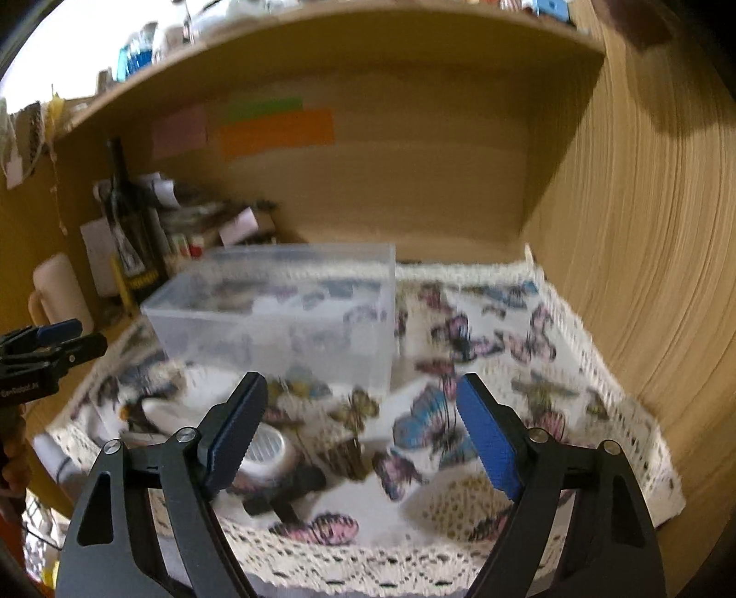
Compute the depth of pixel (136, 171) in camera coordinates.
16.7 inches
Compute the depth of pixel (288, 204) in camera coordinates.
18.1 inches
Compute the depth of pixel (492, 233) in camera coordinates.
17.5 inches
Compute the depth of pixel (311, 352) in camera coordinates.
9.1 inches
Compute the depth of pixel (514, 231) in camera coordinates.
17.1 inches
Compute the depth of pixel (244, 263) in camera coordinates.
14.9 inches
